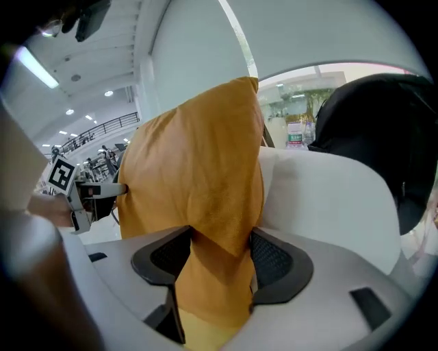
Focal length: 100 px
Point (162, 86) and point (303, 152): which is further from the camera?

Point (162, 86).

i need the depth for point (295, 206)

4.4 in.

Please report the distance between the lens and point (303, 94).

13.8 in.

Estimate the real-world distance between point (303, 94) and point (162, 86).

64.0 in.

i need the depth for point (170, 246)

2.5 in.

